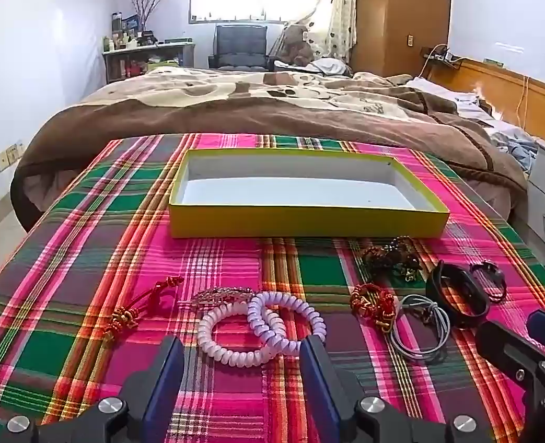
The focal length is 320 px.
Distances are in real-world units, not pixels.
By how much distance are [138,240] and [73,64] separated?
2342mm

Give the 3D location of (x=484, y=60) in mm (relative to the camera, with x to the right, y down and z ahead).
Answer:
(1405, -1102, 1583)

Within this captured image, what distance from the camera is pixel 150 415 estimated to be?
0.219 ft

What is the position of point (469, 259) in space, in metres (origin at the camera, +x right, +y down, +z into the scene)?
(0.210, 0.034, 0.293)

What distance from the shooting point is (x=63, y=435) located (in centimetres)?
5.4

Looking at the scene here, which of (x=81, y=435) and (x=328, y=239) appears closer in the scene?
(x=81, y=435)

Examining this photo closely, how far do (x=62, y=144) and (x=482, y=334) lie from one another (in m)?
0.960

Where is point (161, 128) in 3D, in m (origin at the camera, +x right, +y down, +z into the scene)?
(-0.290, -0.256, 0.799)

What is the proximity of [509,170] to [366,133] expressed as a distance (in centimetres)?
57.6

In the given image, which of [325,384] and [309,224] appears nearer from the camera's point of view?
[325,384]

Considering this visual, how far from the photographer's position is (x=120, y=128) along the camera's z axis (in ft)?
2.558

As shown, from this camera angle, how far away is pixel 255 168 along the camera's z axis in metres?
0.409

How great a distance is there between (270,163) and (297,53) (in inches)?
104.47

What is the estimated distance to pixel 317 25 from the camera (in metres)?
2.601

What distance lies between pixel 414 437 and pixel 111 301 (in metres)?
0.214

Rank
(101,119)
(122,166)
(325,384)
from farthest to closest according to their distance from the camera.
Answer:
(101,119) > (122,166) > (325,384)

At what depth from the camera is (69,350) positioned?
0.166 meters

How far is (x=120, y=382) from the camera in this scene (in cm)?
15.4

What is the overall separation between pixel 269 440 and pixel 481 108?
1.894 m

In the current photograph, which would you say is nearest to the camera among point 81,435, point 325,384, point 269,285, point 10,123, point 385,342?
point 81,435

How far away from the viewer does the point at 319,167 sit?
41.8cm

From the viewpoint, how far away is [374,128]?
92.8cm
